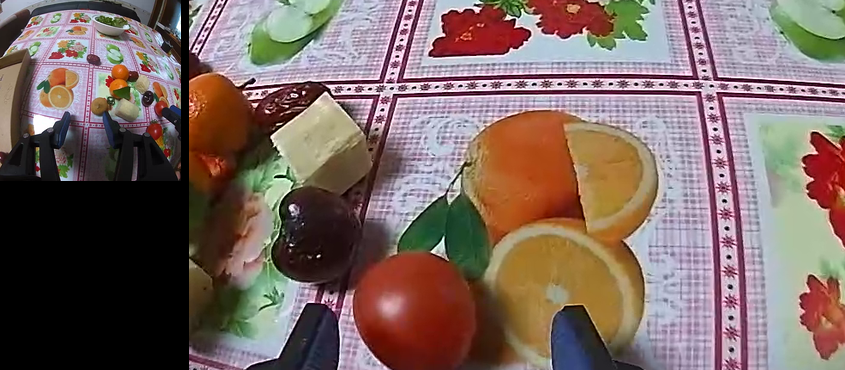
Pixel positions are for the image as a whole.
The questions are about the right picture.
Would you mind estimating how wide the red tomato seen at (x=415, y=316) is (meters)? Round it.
Around 0.04 meters across.
